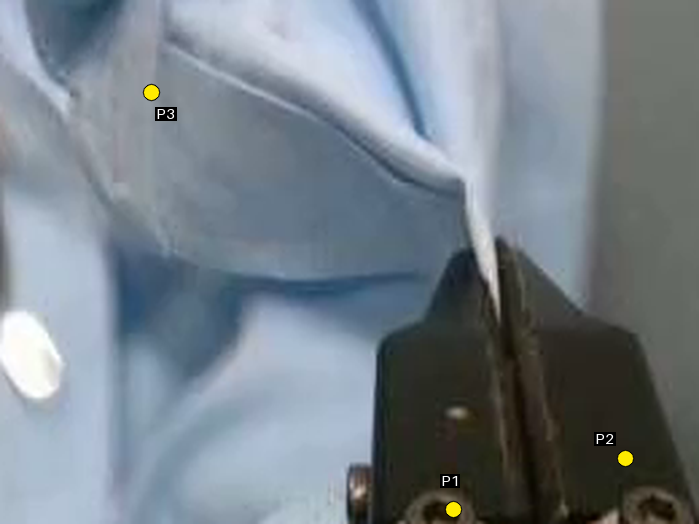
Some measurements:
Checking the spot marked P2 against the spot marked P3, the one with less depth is the spot marked P2.
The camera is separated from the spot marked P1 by 0.09m.
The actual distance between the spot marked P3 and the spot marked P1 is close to 0.11m.
